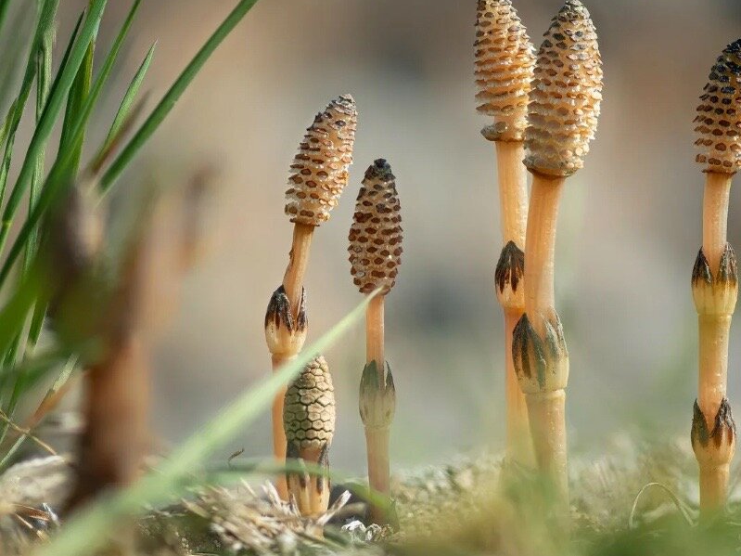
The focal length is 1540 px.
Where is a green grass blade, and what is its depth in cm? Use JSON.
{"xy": [129, 98], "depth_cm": 27.4}
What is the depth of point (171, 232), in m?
0.17
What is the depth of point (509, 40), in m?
0.26
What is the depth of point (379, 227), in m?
0.27
